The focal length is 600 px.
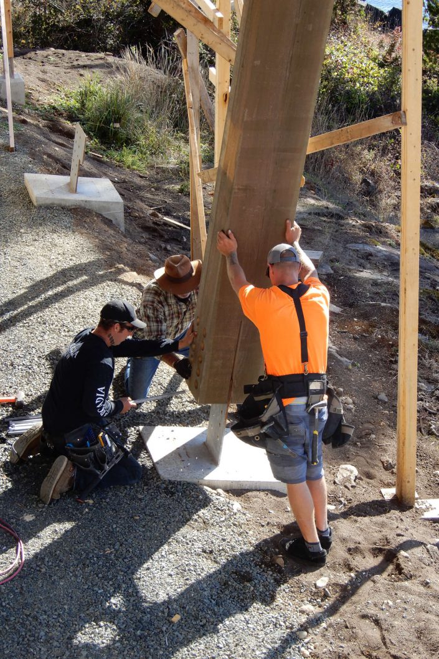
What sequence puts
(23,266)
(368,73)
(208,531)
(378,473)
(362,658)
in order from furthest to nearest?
1. (368,73)
2. (23,266)
3. (378,473)
4. (208,531)
5. (362,658)

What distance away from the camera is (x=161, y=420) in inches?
194

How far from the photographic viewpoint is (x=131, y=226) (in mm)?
8820

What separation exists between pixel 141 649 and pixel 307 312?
1956 millimetres

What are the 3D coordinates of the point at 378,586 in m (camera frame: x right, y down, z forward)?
(0.97, 1.56, 3.66)

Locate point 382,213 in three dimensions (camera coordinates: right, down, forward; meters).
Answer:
(3.38, -2.41, 12.55)

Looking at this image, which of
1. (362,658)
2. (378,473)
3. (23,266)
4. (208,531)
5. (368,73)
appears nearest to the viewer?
(362,658)

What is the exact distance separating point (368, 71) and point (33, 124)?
30.9 ft

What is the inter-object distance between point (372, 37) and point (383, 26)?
8.56 feet

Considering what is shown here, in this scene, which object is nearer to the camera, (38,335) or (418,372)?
(38,335)

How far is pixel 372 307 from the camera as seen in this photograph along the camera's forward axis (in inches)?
311

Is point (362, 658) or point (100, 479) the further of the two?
point (100, 479)

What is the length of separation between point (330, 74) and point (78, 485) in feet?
46.5

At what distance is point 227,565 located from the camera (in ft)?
11.8

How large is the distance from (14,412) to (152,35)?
46.6 feet

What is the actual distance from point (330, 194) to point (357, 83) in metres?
4.61

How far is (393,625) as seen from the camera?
336cm

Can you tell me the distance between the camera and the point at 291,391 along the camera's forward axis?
3420mm

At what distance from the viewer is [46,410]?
3.86 m

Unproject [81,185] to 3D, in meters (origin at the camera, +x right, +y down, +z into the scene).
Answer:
(-1.91, -1.98, 8.33)

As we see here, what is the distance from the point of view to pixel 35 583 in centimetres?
318

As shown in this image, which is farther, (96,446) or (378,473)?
(378,473)

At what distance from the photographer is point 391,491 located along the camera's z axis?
4.80m
